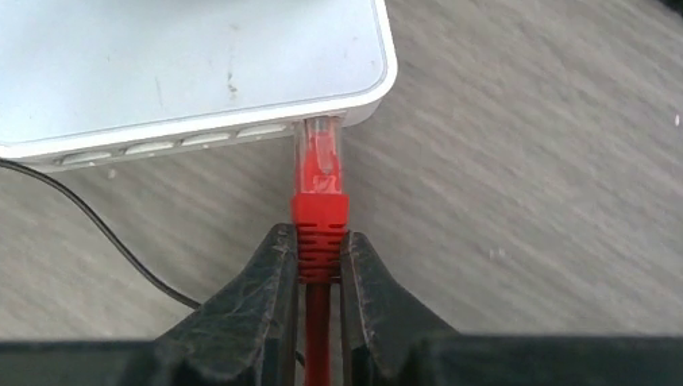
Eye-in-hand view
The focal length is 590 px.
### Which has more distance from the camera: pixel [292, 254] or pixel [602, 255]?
pixel [602, 255]

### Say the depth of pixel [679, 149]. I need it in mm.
177

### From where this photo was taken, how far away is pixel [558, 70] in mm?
175

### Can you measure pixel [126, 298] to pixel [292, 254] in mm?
54

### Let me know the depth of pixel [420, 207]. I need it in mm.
164

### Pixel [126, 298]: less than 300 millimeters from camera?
yes

